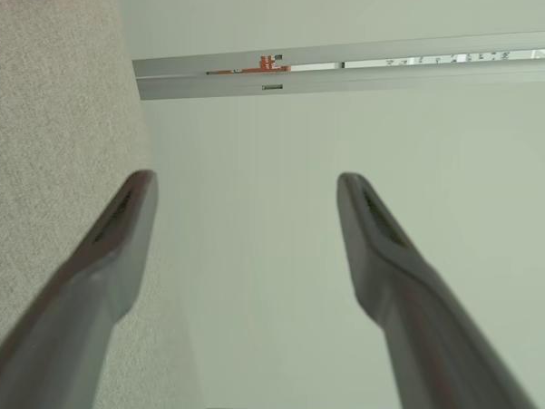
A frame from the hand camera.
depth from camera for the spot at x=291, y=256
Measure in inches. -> I'd estimate 37.7 inches.
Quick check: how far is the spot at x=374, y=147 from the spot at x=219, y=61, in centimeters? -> About 31.5 centimeters.
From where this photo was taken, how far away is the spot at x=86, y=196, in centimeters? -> Roughly 27.6 centimeters.
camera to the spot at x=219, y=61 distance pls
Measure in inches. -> Maybe 28.7 inches.
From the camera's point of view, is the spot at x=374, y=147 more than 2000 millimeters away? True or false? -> False.
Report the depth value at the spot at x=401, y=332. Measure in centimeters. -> Roughly 7.7 centimeters.
